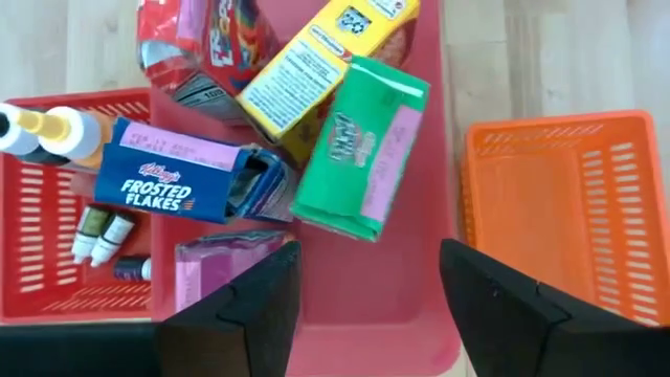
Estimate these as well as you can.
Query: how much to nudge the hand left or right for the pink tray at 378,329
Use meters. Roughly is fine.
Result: 0.02 right
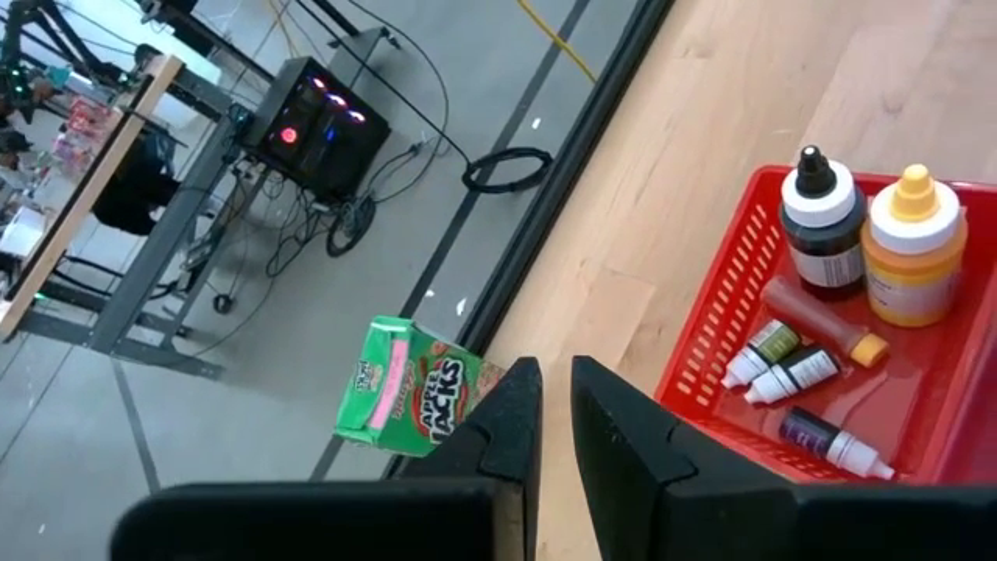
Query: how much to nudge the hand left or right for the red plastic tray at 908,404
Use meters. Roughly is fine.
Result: 0.19 right
